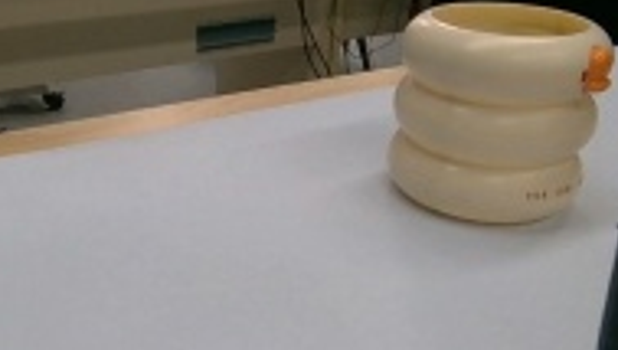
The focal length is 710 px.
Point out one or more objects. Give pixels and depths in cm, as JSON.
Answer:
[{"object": "cup", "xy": [495, 112], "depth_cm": 36.7}]

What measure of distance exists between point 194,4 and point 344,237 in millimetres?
1344

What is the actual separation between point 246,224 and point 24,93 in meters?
1.964

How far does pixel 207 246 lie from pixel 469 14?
19.8cm

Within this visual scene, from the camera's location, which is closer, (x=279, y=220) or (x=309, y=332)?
(x=309, y=332)

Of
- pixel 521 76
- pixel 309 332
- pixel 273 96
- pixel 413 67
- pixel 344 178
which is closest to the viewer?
pixel 309 332

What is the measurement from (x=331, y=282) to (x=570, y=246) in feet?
0.422

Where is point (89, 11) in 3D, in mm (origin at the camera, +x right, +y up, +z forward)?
(-472, 354, 1485)

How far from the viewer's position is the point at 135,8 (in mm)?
1543

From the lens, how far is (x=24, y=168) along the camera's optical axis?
16.65 inches

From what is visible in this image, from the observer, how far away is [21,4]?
4.578 ft

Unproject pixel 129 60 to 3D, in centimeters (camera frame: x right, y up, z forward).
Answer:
(-41.2, 26.3, 159.1)

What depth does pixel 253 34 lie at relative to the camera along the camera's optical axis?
1.737 meters

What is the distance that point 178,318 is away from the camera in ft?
0.974

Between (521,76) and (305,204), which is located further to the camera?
(305,204)

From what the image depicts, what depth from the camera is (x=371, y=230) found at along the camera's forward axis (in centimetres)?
38.3

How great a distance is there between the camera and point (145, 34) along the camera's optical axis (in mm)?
1584

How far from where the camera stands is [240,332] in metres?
0.293
